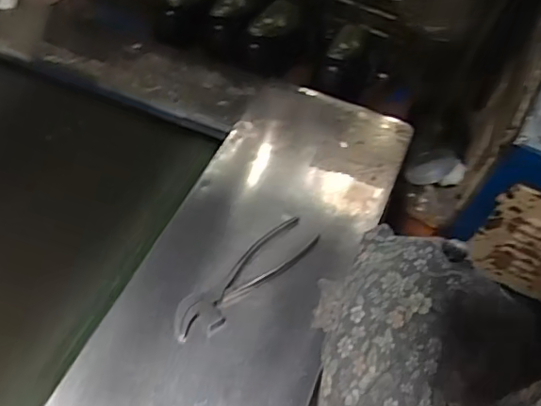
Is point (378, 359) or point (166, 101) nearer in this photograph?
point (378, 359)

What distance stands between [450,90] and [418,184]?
24.8 cm

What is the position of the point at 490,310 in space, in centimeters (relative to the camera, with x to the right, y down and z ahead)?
(19.9, 9.7, 48.4)

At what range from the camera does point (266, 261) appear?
1.999ft

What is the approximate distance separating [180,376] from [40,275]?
355mm

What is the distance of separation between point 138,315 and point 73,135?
314 mm

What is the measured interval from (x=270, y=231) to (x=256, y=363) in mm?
164

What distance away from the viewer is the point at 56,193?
740 millimetres

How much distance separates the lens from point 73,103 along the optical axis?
73.4cm

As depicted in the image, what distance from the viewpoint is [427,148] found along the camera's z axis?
1198mm

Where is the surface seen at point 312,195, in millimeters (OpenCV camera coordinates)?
(53, -10, 677)

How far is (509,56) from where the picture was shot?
3.975 ft

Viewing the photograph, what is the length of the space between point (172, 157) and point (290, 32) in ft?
0.985

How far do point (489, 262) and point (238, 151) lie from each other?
768 mm

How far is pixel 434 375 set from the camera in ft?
1.464

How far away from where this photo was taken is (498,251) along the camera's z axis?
3.839ft

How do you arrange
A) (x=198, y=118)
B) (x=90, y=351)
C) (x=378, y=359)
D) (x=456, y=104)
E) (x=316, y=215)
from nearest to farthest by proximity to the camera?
(x=378, y=359) → (x=90, y=351) → (x=316, y=215) → (x=198, y=118) → (x=456, y=104)

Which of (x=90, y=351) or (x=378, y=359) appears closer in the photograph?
(x=378, y=359)

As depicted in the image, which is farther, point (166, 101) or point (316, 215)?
point (166, 101)

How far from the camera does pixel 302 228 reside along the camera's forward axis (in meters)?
0.639

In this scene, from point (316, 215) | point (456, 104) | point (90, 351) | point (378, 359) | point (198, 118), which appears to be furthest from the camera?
point (456, 104)

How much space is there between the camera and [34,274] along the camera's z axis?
30.02 inches

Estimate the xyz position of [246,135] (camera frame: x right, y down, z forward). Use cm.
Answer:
(-3.3, -9.1, 71.5)
